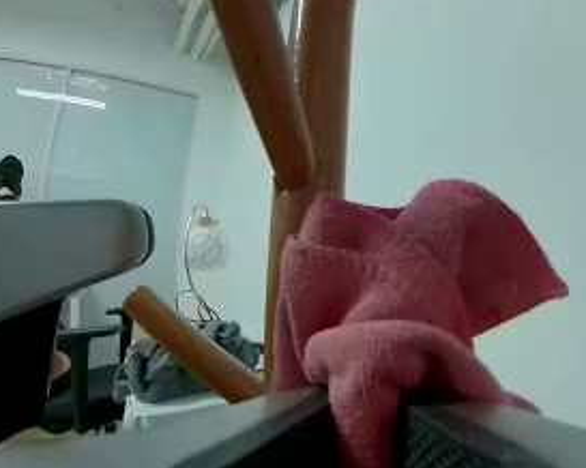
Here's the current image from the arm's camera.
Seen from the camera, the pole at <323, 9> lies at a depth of 140mm.
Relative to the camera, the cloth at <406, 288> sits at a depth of 95mm.
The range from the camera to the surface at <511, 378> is 424mm.
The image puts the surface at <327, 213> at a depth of 114mm.
